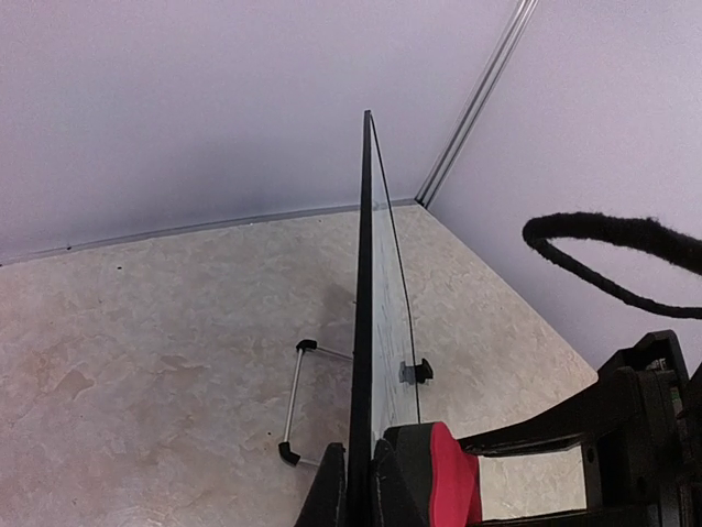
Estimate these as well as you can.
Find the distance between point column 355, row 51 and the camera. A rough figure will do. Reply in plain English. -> Looks like 54 cm.
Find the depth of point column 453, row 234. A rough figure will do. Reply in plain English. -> The depth is 86 cm.
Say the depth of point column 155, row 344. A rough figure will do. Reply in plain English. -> The camera is 38 cm from point column 155, row 344.
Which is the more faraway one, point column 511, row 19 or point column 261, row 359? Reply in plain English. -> Probably point column 511, row 19.
